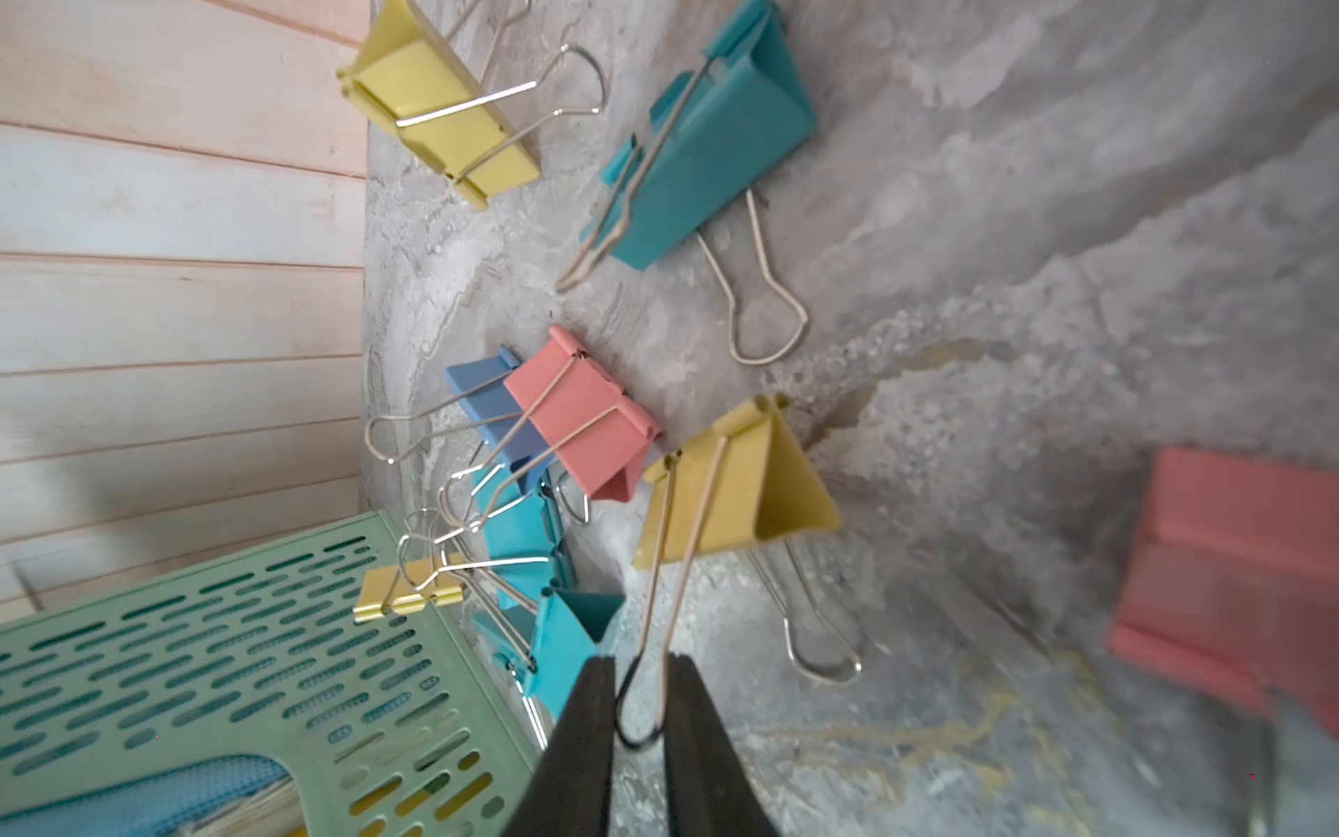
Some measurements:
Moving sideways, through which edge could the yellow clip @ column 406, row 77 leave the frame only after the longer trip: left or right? Right
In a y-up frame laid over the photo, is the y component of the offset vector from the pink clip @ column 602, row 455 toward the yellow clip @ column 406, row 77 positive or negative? Positive
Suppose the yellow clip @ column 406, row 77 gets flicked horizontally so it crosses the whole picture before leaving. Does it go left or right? Right
